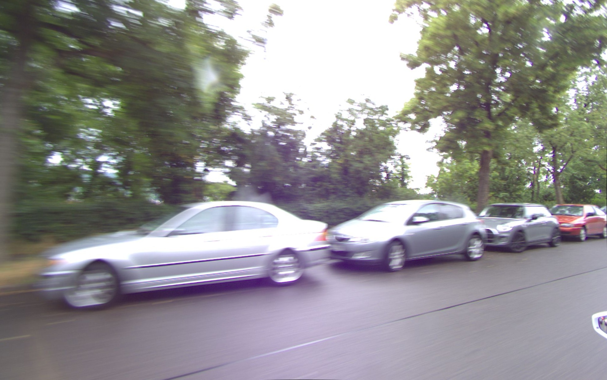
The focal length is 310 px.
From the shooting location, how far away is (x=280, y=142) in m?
13.6

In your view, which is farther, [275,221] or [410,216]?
[410,216]

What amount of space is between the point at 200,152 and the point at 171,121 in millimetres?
3486

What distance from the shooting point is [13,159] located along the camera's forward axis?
19.3ft

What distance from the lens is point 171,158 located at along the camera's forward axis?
10342mm

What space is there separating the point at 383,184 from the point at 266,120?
810 cm

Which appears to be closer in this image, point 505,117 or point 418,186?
point 505,117

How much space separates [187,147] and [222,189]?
5050mm

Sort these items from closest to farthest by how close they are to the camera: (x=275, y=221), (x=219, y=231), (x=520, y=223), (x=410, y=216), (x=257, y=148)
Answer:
1. (x=219, y=231)
2. (x=275, y=221)
3. (x=410, y=216)
4. (x=520, y=223)
5. (x=257, y=148)

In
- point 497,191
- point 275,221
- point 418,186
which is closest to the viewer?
point 275,221

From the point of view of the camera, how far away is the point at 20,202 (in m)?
9.00

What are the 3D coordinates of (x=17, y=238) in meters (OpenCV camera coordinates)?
(-7.89, 1.21, 8.52)

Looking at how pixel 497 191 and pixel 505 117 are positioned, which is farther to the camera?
pixel 497 191

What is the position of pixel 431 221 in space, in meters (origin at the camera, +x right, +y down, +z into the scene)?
(2.90, 0.64, 7.18)

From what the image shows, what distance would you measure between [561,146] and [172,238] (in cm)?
2151

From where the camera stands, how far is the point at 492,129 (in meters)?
12.3

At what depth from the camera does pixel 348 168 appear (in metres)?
14.7

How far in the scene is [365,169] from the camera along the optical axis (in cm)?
1391

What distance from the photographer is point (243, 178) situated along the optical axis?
464 inches

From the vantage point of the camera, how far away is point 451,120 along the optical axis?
40.7 feet

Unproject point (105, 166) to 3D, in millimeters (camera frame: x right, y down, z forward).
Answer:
(-9057, -1102, 14039)

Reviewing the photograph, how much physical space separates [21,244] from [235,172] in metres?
6.27

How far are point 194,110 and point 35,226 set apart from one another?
5617 mm
